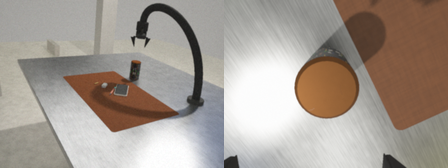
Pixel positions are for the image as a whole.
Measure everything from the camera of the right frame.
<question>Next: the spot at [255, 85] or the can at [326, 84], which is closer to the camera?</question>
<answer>the can at [326, 84]</answer>
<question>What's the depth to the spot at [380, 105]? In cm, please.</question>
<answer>approximately 30.8 centimetres</answer>
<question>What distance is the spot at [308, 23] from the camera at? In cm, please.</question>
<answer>approximately 26.5 centimetres</answer>
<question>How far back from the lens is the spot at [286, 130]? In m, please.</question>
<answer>approximately 0.315 metres</answer>
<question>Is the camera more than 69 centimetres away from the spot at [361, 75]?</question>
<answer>no</answer>
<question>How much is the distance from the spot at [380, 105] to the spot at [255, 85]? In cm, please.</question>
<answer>approximately 22.1 centimetres</answer>
